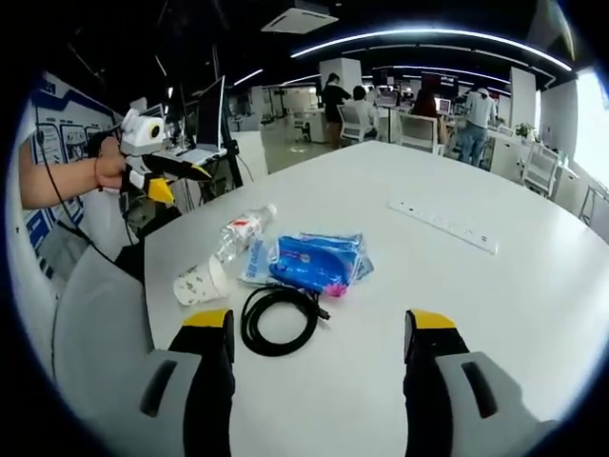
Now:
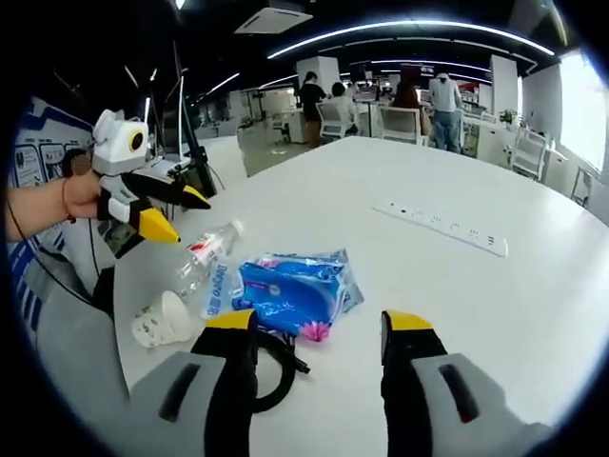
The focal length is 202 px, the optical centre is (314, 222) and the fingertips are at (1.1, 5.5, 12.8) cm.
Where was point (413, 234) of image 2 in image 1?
[419, 230]
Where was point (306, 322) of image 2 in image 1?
[329, 283]
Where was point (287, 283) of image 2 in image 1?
[317, 253]
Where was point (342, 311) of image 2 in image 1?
[356, 277]
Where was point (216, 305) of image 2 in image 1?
[253, 270]
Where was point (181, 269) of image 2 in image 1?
[223, 240]
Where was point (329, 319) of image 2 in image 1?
[347, 280]
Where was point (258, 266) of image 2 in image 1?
[293, 238]
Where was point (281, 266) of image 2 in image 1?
[311, 240]
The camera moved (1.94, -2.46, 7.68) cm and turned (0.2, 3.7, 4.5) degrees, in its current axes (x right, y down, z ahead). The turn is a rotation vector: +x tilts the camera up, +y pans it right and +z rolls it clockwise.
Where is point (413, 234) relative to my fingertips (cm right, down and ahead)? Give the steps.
Match in image 1: (419, 230)
Lens distortion: too large to triangulate
Estimated depth ≈ 32.3 cm
Right of the camera ≈ 17.4 cm
Down from the camera ≈ 2.1 cm
From the fingertips = (right, down, depth) − fingertips = (17.4, 2.1, 32.3) − (1.1, 5.5, 12.8) = (16.3, -3.4, 19.5) cm
Between the fingers? no
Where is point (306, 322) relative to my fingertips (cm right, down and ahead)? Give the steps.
Match in image 1: (329, 283)
Lens distortion: too large to triangulate
Estimated depth ≈ 20.2 cm
Right of the camera ≈ -0.8 cm
Down from the camera ≈ 10.9 cm
From the fingertips = (right, down, depth) − fingertips = (-0.8, 10.9, 20.2) − (1.1, 5.5, 12.8) = (-1.9, 5.4, 7.4) cm
Between the fingers? no
